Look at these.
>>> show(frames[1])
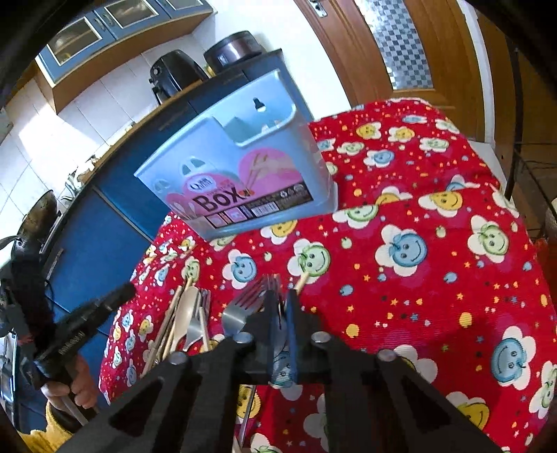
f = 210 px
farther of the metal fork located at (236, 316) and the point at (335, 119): The point at (335, 119)
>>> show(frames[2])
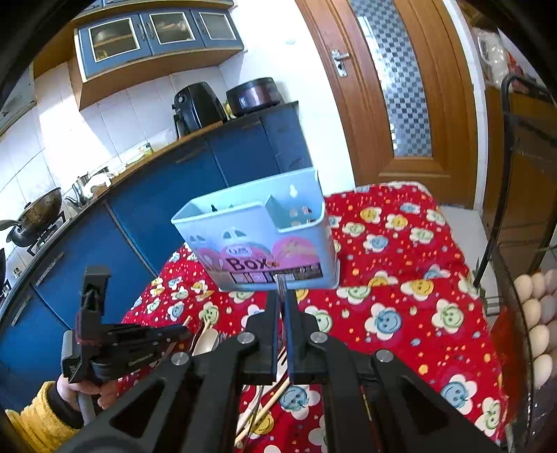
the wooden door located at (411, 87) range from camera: 769 millimetres
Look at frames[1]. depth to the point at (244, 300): 170 millimetres
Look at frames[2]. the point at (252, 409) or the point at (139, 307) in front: The point at (252, 409)
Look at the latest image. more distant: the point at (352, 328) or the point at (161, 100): The point at (161, 100)
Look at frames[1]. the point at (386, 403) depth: 46 millimetres
